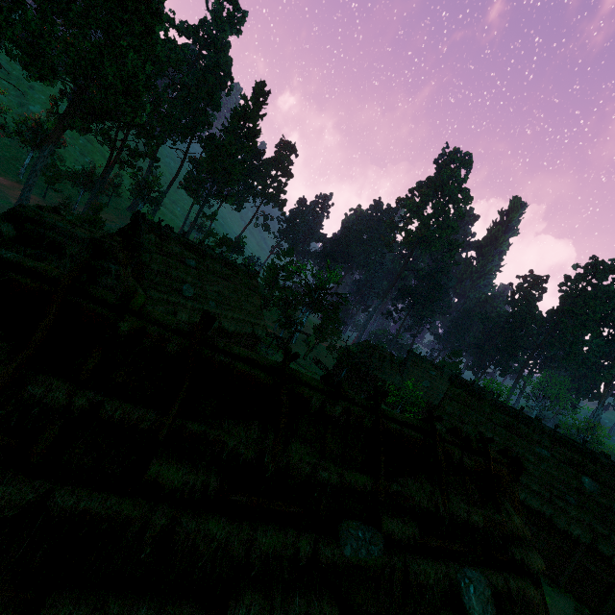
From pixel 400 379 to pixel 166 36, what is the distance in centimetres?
5658

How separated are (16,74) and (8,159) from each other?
2559cm

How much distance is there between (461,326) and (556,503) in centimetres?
6495

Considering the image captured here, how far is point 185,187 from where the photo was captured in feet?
185

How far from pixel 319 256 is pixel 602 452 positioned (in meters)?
63.9

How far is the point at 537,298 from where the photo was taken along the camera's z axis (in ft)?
240

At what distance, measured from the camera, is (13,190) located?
38.3 meters

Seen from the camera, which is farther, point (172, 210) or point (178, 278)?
point (172, 210)

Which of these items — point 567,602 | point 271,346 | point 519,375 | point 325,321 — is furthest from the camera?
point 519,375

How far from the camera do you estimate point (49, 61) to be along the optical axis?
97.1ft

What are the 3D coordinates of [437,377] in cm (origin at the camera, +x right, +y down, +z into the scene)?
(1818, 973, 4294)

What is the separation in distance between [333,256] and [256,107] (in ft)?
110

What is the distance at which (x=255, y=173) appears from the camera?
6331 centimetres

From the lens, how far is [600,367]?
74.2m

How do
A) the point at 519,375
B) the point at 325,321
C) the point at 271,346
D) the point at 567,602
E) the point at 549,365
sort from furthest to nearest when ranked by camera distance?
the point at 549,365
the point at 519,375
the point at 325,321
the point at 271,346
the point at 567,602

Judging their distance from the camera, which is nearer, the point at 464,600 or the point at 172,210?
the point at 464,600

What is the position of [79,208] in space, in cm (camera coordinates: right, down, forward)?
(-3463, -1509, 4666)

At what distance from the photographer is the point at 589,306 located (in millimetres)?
63312

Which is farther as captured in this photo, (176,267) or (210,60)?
(210,60)

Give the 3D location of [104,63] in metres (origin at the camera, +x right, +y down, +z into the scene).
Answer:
(-20.06, -24.04, 30.34)

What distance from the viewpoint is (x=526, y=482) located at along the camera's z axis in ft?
64.4

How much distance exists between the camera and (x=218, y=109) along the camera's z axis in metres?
51.9

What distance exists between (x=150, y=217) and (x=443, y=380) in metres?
48.2
